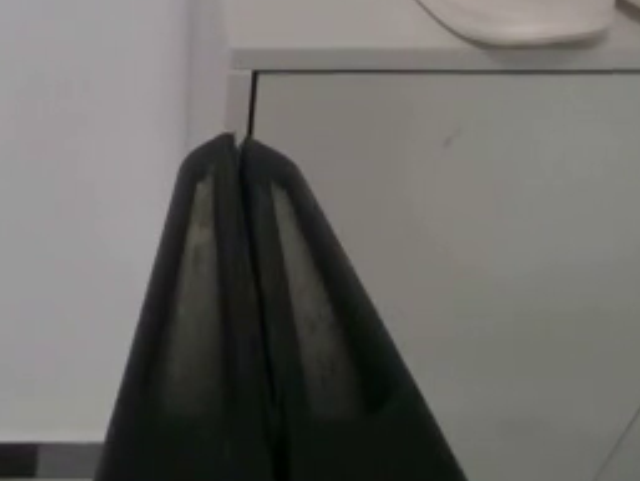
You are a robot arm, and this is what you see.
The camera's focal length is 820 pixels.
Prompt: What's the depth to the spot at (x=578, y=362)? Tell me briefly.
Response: Depth: 53.5cm.

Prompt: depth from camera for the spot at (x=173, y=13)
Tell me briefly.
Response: 65.0cm from the camera.

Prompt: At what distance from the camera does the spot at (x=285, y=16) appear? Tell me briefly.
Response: Looks like 35.7cm.

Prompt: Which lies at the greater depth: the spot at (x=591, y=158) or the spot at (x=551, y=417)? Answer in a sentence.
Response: That would be the spot at (x=551, y=417).

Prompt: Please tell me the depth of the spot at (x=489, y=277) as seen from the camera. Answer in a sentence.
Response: I'd say 46.4cm.

